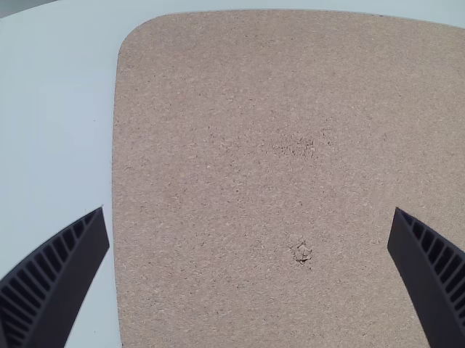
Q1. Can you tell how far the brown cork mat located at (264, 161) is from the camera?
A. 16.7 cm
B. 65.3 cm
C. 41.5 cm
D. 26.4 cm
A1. D. 26.4 cm

